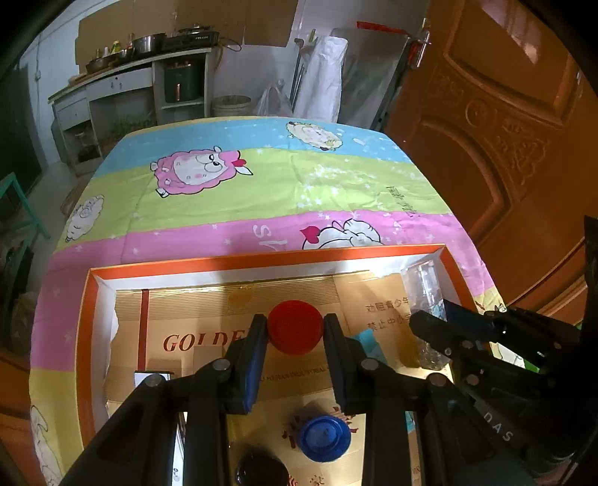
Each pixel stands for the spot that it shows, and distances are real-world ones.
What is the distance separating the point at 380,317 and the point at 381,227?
0.345 ft

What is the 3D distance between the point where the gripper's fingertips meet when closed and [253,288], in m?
0.049

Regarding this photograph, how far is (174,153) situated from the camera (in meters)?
0.258

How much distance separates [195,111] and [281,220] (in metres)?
1.475

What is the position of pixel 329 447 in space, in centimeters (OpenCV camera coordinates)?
(1.9, 10.8, 10.0)

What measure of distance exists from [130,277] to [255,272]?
92 millimetres

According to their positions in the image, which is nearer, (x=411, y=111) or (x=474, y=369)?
(x=474, y=369)

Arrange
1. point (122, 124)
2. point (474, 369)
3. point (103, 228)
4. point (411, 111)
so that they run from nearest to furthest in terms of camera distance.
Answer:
point (474, 369) → point (103, 228) → point (411, 111) → point (122, 124)

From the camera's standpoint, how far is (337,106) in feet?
3.404

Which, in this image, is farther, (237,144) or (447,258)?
(237,144)

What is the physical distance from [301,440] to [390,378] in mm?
73

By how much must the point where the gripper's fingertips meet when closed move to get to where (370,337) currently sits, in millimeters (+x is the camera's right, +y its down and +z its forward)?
(49, 15, 8)

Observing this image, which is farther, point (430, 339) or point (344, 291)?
point (344, 291)

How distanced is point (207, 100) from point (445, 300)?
1.525 metres

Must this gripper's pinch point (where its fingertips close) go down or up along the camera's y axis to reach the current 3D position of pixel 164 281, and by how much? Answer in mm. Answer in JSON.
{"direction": "up", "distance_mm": 20}

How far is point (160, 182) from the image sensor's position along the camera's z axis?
0.724 feet

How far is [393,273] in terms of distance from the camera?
193mm

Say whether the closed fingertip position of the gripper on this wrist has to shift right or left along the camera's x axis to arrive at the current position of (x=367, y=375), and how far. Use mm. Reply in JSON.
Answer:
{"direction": "right", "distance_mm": 26}

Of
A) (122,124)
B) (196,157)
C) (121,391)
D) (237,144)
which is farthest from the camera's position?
(122,124)

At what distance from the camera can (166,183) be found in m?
0.219

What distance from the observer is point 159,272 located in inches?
5.32

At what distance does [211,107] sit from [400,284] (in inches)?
62.49

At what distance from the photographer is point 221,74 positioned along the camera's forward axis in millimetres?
1193

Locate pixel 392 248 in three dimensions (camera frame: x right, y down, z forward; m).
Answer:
(0.076, -0.010, 0.171)

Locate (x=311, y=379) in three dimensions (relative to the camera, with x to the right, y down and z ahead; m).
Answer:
(0.009, 0.076, 0.133)

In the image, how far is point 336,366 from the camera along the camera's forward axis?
84 millimetres

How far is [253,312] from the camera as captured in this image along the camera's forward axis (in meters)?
0.154
